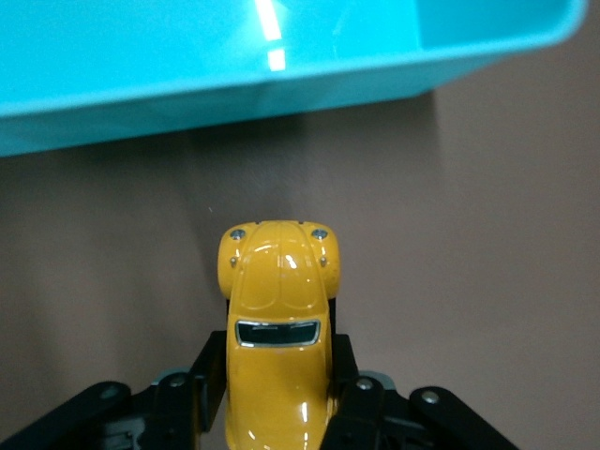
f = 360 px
[INFO] the car @ (277, 309) depth (cm): 13.1
[INFO] depth at point (352, 212) (cm): 22.5
[INFO] distance from camera to point (329, 190) (cm): 22.3
